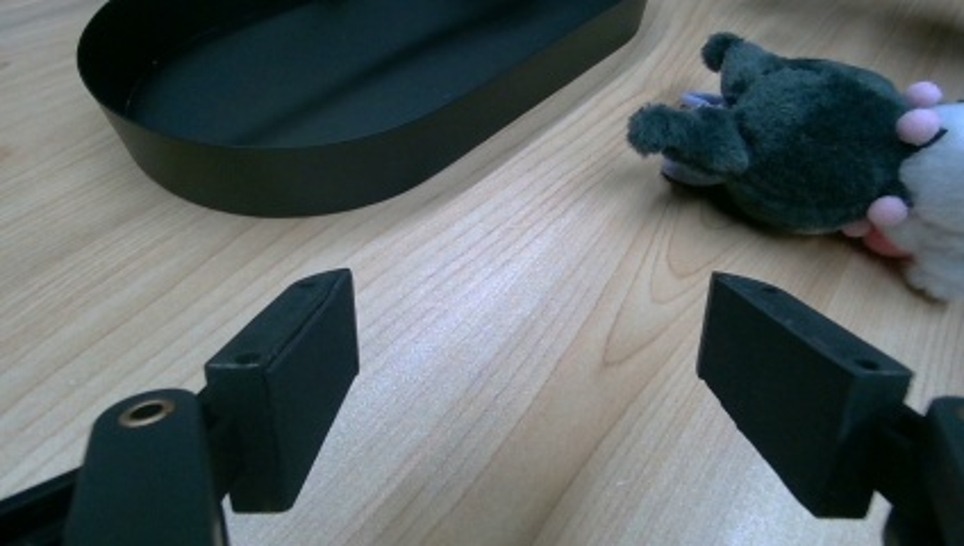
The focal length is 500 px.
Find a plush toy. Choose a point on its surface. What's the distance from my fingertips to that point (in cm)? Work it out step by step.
Where the fingertips would meet: pixel (524, 306), depth ≈ 11.4 cm
Plush toy: pixel (830, 151), depth ≈ 15.8 cm
Forward = object depth - fingertip depth = 15.8 - 11.4 = 4.4 cm
Right of the fingertips ≈ 10.3 cm
Down from the fingertips ≈ -4.7 cm
Straight-line distance = √(forward² + right² + down²) = √(4.4² + 10.3² + (-4.7)²) = 12.1 cm
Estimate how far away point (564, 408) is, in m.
0.14
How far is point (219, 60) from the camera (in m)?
0.23
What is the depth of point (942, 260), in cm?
16.0
